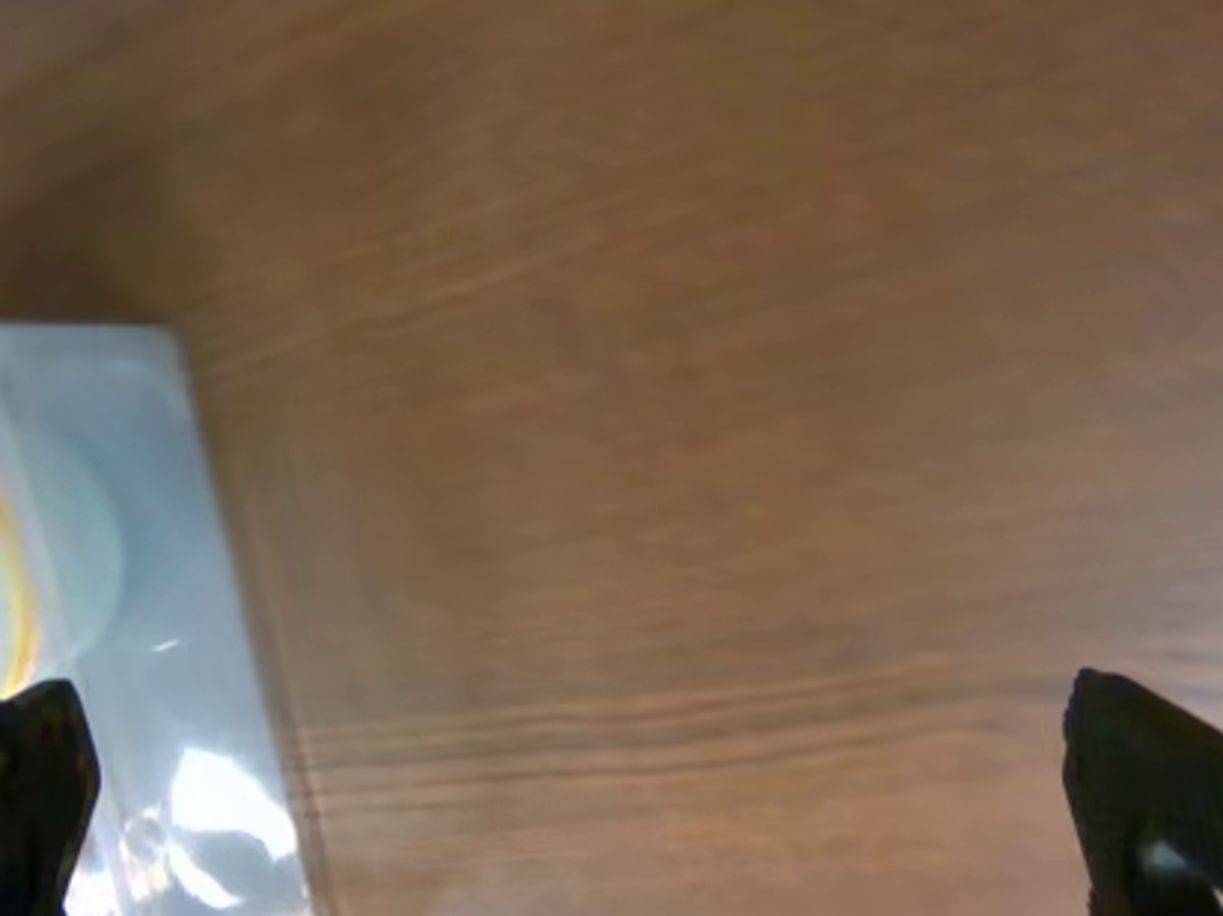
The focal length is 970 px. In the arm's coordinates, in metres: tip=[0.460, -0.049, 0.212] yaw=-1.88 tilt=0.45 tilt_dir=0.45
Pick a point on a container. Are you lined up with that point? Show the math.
Container: pixel (46, 388)
Going straight down, the gripper lands at: (783, 424)
Gap right in the image ≈ -0.221 m
Gap up in the image ≈ 0.009 m
Image right, in the arm's axes = (cos(yaw), sin(yaw)) = (cos(-1.88), sin(-1.88)) = (-0.304, -0.953)
Image up, in the arm's axes = (-sin(yaw), cos(yaw)) = (0.953, -0.304)
Move = gap right × image right + gap up × image up = -0.221 × (-0.304, -0.953) + 0.009 × (0.953, -0.304) = (0.076, 0.208) m
Goal = tip + move = (0.460, -0.049) + (0.076, 0.208) = (0.536, 0.159) m
Length of the move = √(0.076² + 0.208²) = 0.221 m
Lined up (within 0.02 m)? 0.221 ≥ 0.02, so no
